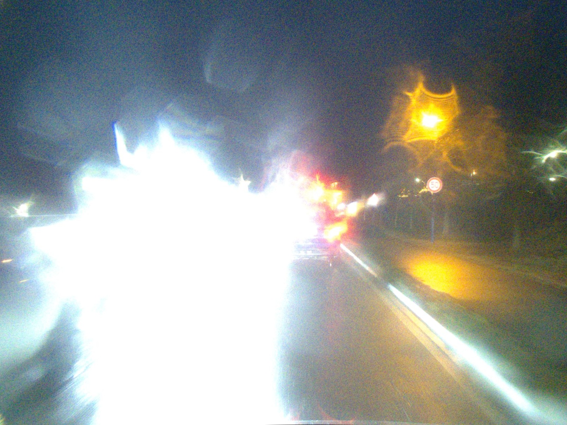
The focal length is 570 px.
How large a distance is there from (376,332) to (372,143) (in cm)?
5761

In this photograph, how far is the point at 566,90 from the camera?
70.4ft

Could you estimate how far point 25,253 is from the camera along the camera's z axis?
4.87 meters

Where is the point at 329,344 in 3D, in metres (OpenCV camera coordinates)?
(0.56, 1.51, 6.87)

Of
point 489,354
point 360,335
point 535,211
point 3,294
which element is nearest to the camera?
point 3,294

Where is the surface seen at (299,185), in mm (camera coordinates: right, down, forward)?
(398, -631, 13766)

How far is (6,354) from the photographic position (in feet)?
13.7

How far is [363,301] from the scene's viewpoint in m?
9.54

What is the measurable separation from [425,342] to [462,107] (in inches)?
706

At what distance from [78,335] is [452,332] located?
4178 mm

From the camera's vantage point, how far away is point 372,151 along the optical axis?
6344cm

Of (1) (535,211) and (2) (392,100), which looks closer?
(2) (392,100)

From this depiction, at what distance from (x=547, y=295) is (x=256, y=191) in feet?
22.6

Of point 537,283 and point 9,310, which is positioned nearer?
point 9,310

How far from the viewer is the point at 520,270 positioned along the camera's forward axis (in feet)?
43.9

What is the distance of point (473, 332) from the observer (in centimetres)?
648

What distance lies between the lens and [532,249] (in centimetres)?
2102

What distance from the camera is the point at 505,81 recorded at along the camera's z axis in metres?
19.6

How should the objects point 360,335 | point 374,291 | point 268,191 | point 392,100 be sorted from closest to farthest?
1. point 360,335
2. point 374,291
3. point 268,191
4. point 392,100

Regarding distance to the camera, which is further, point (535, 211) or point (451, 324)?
point (535, 211)

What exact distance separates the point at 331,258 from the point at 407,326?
6307mm

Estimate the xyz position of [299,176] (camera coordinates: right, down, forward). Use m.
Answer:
(0.39, -0.82, 13.85)

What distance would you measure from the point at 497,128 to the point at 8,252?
1873 cm
